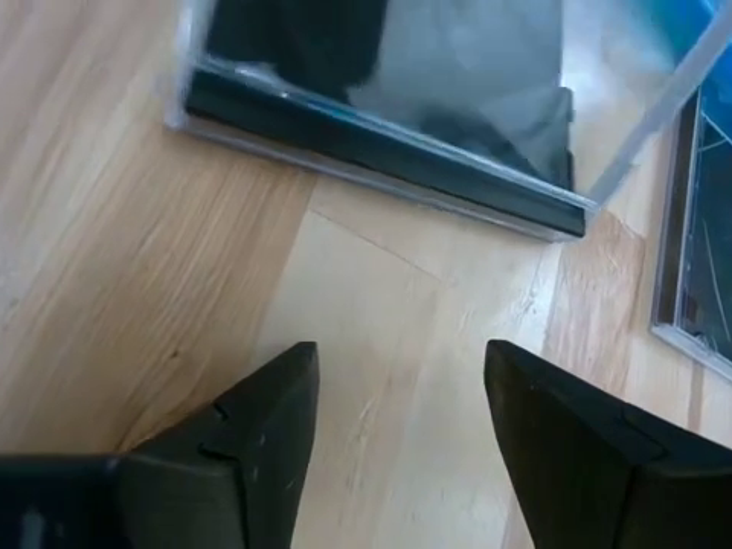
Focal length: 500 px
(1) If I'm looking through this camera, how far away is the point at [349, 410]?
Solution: around 11.5 cm
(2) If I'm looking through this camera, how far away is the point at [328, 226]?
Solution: around 11.7 cm
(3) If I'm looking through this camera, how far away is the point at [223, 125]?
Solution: around 10.2 cm
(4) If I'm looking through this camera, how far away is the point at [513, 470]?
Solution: around 9.1 cm
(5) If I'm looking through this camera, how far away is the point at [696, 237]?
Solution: around 20.5 cm
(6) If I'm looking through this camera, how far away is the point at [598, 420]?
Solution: around 6.9 cm
